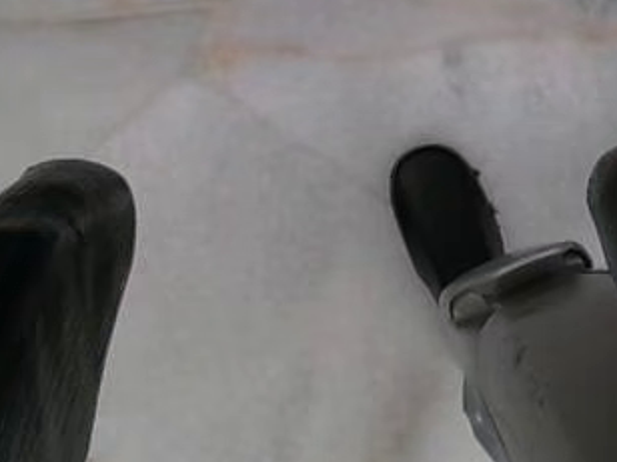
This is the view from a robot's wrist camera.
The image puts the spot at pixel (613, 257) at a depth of 10 centimetres.
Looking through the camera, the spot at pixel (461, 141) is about 63 centimetres away.
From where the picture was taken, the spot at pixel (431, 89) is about 63 centimetres away.
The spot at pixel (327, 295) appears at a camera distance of 65 centimetres.
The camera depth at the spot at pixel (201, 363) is 67 centimetres.
